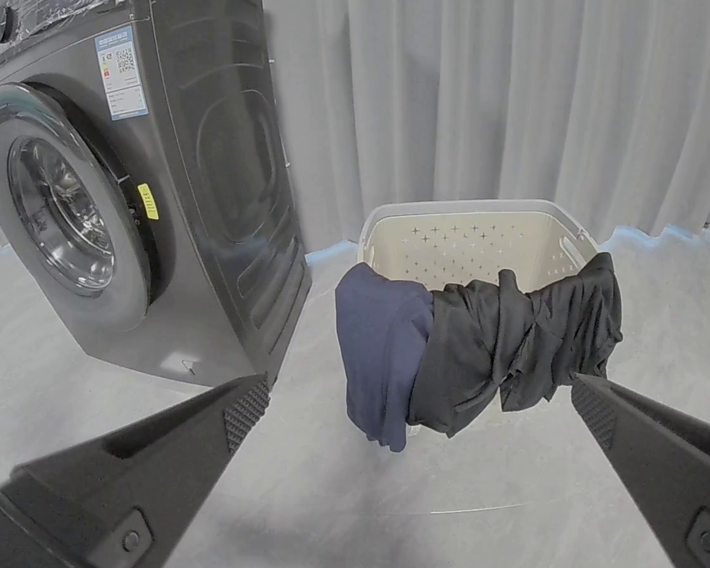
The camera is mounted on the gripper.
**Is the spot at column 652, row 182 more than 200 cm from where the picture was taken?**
No.

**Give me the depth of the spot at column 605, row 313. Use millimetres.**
385

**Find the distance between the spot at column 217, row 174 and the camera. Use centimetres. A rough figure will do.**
51

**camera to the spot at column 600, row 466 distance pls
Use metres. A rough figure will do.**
0.50

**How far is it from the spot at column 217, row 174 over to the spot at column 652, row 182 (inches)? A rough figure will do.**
50

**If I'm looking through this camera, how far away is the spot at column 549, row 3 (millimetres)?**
557

